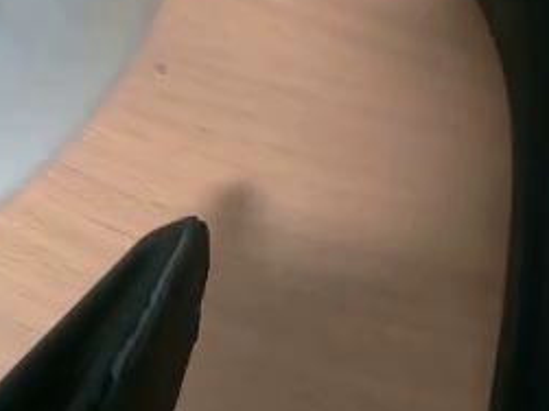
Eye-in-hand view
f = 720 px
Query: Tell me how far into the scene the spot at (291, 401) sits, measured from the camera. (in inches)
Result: 5.0 in.
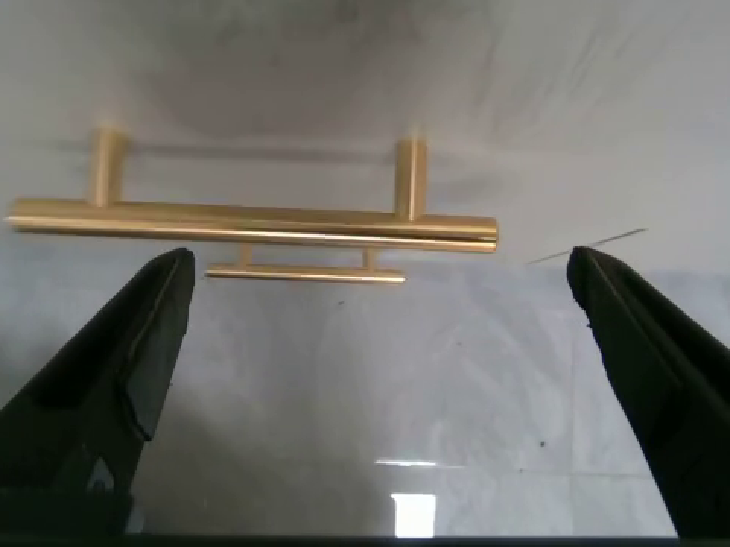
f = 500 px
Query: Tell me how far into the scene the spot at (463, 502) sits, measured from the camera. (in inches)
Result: 21.1 in.
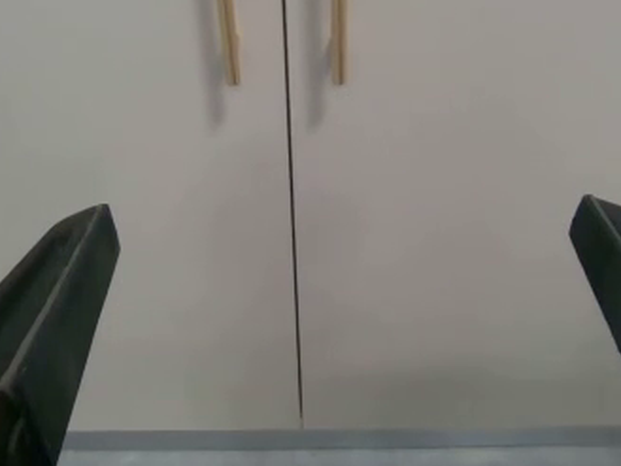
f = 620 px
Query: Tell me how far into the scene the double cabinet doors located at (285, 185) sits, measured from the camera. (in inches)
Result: 21.3 in.
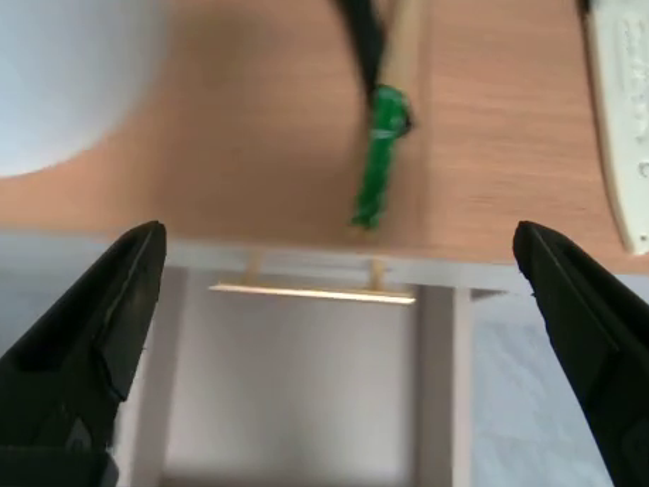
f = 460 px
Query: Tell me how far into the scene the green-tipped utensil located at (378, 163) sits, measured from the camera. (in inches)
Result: 8.5 in.
